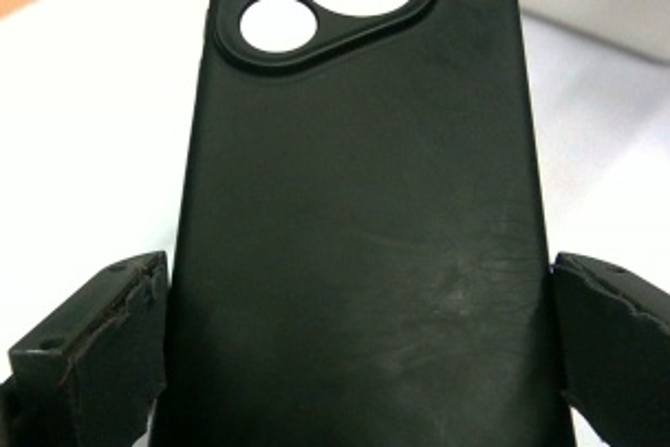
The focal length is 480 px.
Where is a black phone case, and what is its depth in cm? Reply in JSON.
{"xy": [362, 410], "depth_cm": 7.8}
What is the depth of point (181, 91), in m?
0.265
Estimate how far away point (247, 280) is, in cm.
8.7
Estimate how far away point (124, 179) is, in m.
0.232
